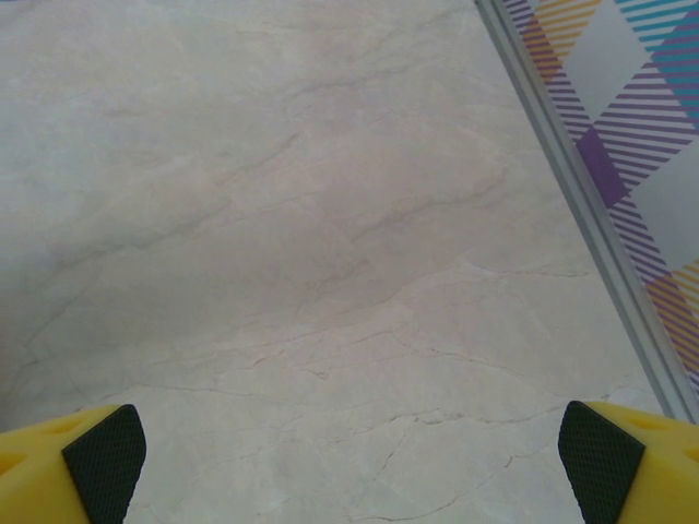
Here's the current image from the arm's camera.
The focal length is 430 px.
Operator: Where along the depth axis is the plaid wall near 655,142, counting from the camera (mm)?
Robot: About 396 mm
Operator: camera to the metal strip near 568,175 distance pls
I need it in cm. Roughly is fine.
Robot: About 44 cm
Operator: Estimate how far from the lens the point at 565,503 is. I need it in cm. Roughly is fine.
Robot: About 31 cm
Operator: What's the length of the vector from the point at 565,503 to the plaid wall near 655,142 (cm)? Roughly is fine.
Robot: About 33 cm
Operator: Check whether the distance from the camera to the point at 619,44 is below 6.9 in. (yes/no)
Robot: No
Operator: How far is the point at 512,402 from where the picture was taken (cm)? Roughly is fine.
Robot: About 34 cm
